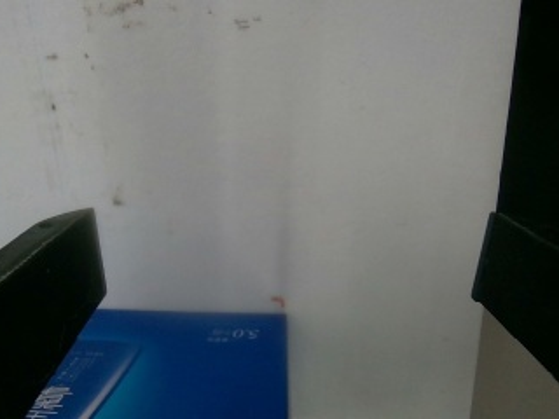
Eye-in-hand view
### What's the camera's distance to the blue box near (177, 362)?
0.22 metres.

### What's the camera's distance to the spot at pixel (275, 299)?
0.28 metres.

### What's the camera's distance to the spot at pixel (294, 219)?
0.26 metres.

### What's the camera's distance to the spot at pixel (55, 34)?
0.23 metres.

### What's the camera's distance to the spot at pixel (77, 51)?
0.23 metres.

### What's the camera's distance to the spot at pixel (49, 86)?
0.24 metres.

